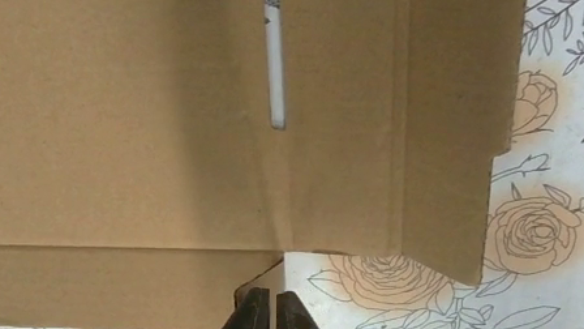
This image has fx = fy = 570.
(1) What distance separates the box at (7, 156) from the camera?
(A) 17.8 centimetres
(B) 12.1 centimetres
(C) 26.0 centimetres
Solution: (A) 17.8 centimetres
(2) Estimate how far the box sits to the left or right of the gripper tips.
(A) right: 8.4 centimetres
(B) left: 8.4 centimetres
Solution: (B) left: 8.4 centimetres
